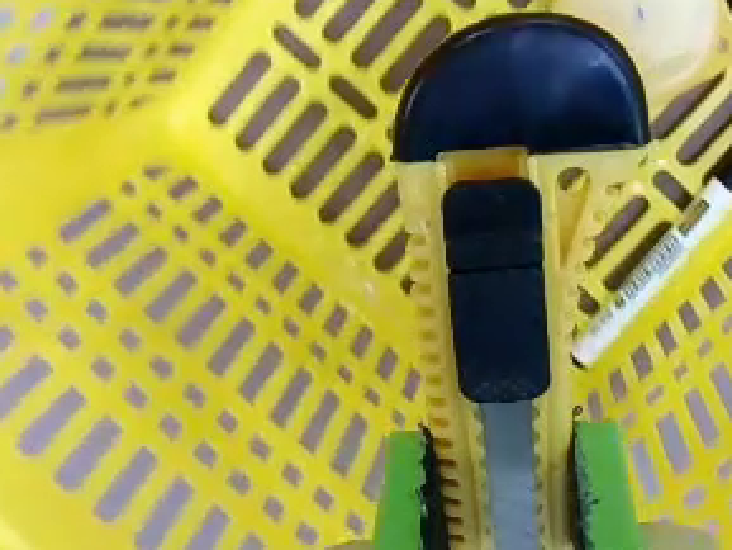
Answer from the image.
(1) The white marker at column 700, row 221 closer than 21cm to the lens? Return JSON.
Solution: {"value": false}
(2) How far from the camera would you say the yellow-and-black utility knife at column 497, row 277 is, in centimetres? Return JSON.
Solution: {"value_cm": 12.3}
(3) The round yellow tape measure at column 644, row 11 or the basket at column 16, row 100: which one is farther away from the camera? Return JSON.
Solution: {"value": "round yellow tape measure"}
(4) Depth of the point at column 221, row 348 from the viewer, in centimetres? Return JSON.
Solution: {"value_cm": 28.3}
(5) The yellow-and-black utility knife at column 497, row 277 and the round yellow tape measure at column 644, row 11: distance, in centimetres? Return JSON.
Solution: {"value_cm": 19.0}
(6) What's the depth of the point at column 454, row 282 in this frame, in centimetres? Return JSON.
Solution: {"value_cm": 12.5}
